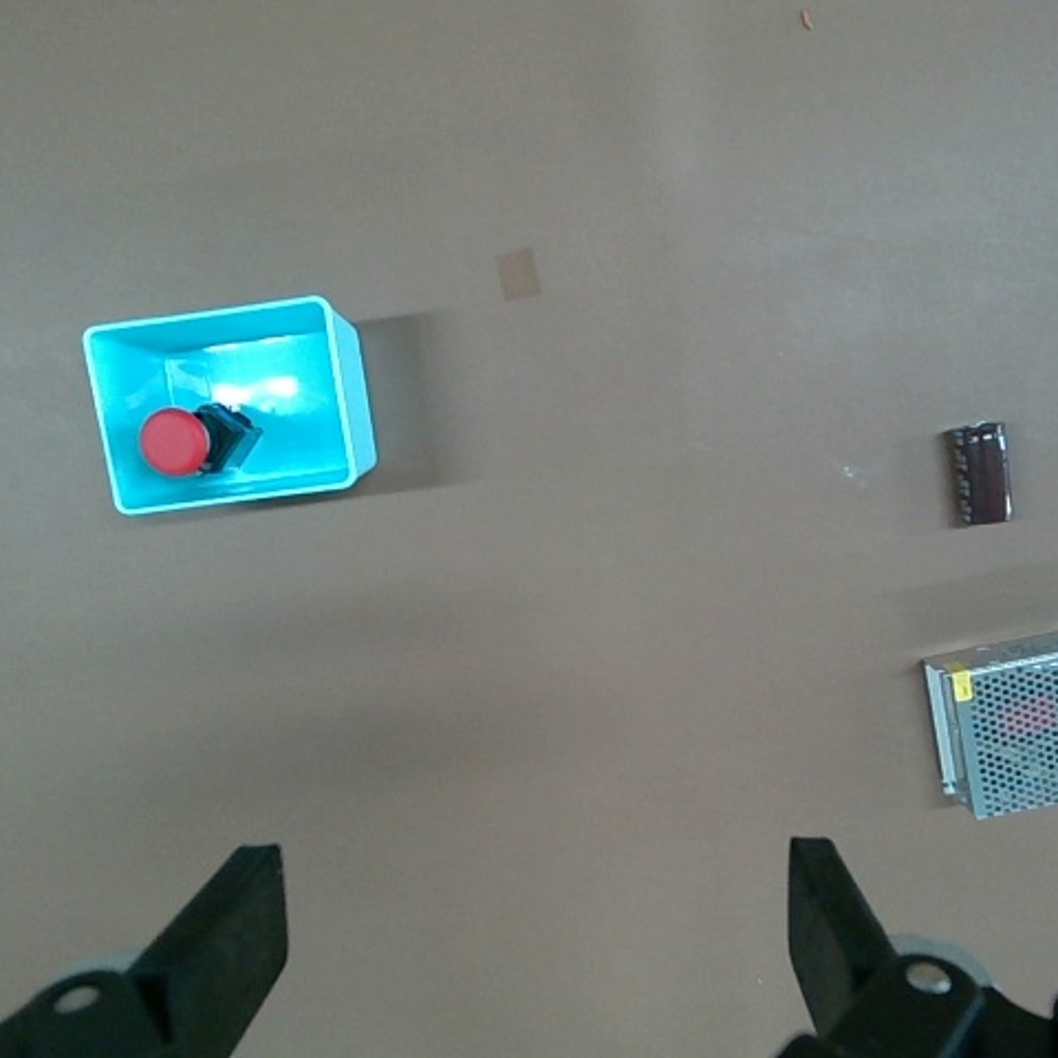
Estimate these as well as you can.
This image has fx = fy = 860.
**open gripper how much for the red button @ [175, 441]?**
3.8 cm or so.

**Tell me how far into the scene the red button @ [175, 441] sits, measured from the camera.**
48.0 cm or so.

